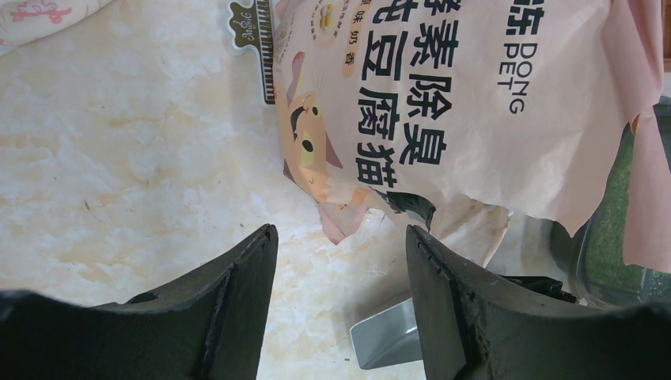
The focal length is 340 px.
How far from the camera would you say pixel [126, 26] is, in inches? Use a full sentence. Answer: The distance from the camera to pixel [126, 26] is 12.2 in.
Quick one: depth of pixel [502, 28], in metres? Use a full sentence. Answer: In camera coordinates, pixel [502, 28] has a depth of 0.150 m.
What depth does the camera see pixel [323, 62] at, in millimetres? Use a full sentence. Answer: In this image, the depth of pixel [323, 62] is roughly 222 mm.
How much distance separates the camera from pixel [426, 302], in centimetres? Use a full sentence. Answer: The camera sees pixel [426, 302] at a depth of 11.4 cm.
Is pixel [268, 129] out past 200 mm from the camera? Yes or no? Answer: yes
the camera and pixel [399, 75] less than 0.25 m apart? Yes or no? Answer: yes
